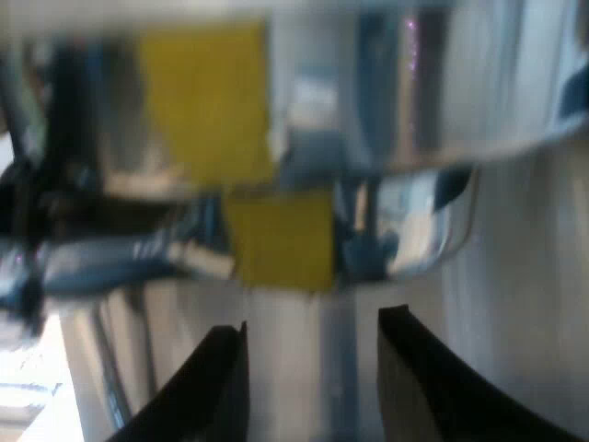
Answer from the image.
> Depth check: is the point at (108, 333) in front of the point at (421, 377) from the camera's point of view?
nope
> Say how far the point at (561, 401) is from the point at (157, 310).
136 millimetres
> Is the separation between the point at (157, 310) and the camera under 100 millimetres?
nope
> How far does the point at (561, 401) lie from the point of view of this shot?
186 millimetres
